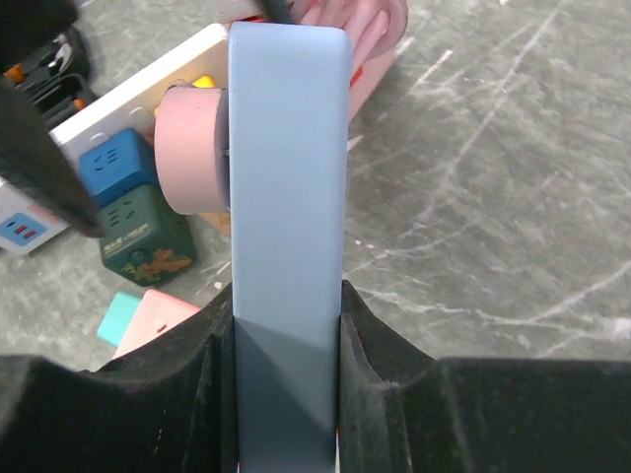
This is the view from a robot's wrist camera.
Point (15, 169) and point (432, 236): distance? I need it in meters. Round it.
Roughly 0.26 meters in a straight line.
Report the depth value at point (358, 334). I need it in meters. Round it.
About 0.09 meters.
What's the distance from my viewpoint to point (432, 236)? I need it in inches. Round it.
Approximately 12 inches.
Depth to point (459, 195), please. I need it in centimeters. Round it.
Maybe 32 centimeters.
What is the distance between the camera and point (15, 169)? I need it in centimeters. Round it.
I'd estimate 13 centimeters.
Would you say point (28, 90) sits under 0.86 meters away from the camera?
Yes.
